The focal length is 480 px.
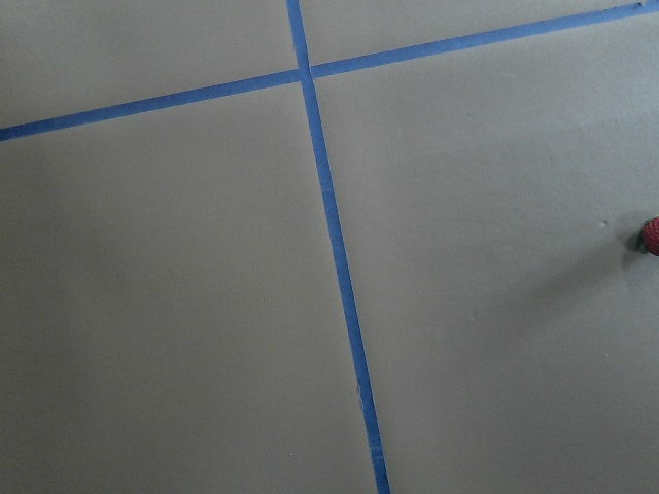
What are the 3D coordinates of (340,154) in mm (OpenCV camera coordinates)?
(8, -74, 375)

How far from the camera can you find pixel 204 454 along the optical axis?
14.90 inches

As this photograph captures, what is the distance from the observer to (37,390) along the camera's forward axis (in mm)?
382

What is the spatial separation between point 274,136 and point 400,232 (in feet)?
0.406

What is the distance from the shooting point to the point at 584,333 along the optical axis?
0.370 metres

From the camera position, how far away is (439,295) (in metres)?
0.373

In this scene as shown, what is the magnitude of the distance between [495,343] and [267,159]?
0.229 m

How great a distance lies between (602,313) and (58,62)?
0.471m

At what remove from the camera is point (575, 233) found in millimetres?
370

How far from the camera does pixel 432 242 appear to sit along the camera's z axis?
37.3 cm

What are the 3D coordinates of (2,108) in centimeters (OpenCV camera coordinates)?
(-26.2, -11.3, 38.1)

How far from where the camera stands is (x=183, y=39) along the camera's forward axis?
377mm

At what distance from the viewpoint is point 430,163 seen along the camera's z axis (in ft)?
1.222

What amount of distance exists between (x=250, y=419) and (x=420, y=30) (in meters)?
0.332

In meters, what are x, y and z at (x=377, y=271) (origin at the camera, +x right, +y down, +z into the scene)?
(0.037, 0.017, 0.374)

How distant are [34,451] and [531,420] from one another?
1.296 feet

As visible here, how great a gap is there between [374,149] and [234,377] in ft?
0.688

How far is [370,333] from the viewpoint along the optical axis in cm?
37.5
